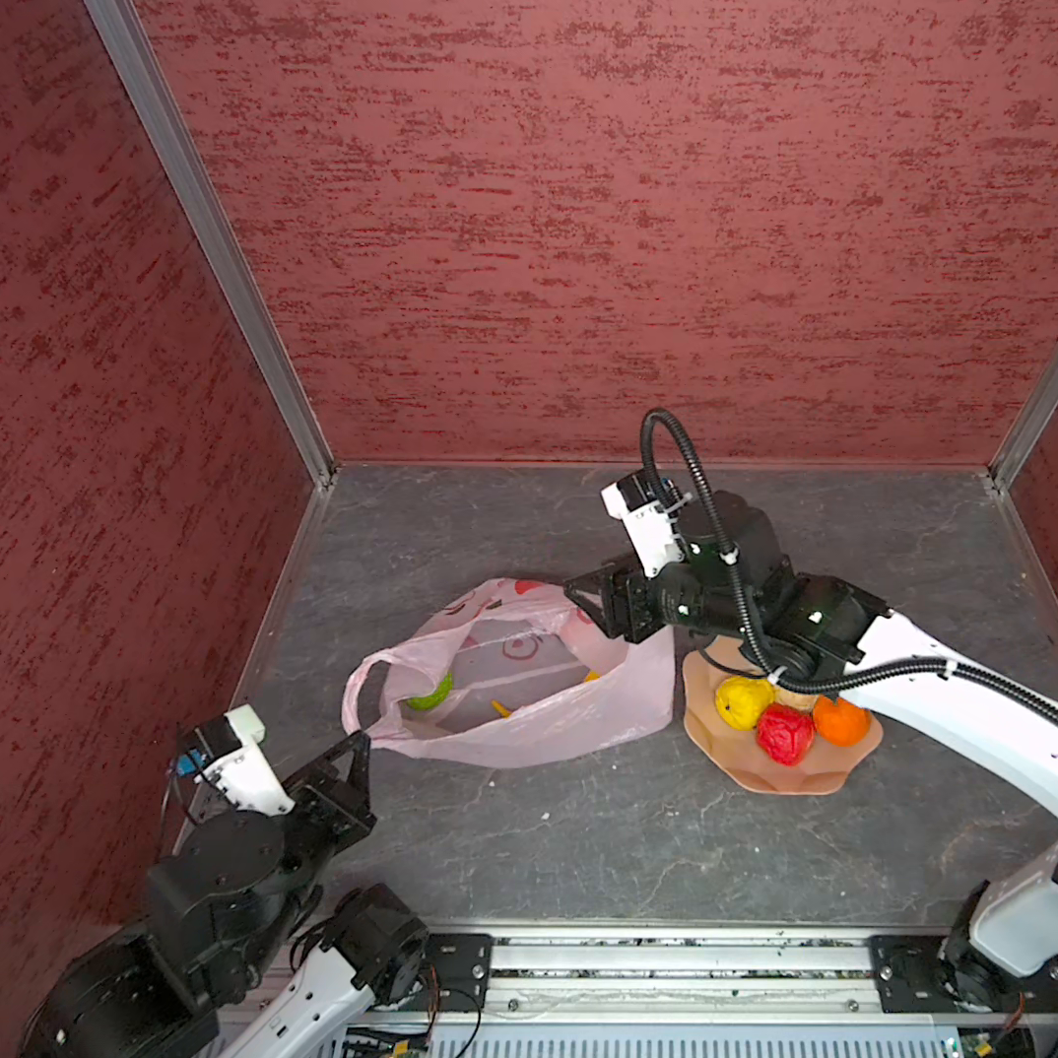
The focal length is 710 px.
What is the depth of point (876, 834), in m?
0.857
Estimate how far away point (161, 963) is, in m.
0.456
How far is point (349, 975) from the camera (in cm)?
63.3
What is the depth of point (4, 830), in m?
0.639
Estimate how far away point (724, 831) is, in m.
0.856
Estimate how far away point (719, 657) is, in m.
0.969
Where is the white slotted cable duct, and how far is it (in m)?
(631, 1056), 0.715 m
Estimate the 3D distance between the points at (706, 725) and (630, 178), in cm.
69.2
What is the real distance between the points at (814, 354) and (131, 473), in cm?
91.4
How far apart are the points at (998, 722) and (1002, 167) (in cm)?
74.1
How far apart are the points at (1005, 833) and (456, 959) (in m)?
0.651
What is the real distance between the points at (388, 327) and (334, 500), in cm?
32.2
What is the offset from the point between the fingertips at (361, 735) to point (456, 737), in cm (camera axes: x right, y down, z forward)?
6.7, 2.3, 7.5
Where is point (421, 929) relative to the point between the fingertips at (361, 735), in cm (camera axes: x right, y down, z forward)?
4.5, 19.1, 3.0
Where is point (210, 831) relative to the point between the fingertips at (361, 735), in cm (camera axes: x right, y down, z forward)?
-1.8, 0.4, -19.9
